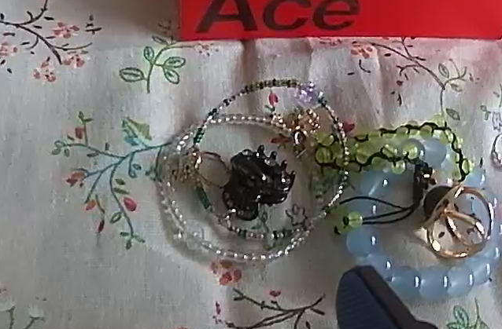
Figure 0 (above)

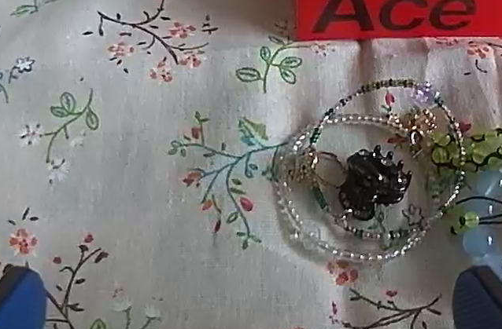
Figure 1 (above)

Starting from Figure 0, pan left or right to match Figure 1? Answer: left
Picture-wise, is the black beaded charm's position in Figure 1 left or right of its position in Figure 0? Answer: right
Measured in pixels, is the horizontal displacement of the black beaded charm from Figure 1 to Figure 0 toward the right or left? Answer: left
